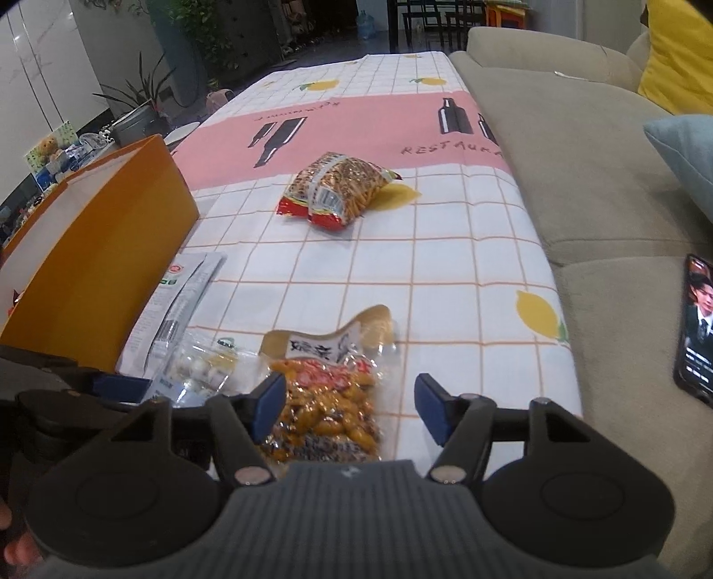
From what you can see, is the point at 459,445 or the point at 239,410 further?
the point at 239,410

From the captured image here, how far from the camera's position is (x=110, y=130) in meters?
1.318

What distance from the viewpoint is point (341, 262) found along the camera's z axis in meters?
0.268

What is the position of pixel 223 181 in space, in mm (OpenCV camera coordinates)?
(-170, -159, 405)

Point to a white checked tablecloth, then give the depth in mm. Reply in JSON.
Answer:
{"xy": [446, 267], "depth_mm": 245}

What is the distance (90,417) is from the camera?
0.091 meters

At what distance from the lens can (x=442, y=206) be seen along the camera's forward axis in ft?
0.953

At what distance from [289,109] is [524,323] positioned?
1.876 feet

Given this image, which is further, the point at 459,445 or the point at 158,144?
the point at 158,144

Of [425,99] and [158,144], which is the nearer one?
[158,144]

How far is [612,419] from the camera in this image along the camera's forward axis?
0.154m

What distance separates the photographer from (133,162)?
0.246 meters

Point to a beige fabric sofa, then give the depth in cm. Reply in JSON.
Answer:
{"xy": [579, 187], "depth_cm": 29.5}

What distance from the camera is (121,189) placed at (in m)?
0.236

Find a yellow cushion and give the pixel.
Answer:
(678, 49)

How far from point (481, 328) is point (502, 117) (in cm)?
39.4

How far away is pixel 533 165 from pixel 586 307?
0.199 metres

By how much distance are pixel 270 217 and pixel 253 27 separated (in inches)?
139.30

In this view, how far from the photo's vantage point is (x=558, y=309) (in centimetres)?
20.5

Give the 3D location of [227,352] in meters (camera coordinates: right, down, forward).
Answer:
(-0.091, 0.038, 0.231)
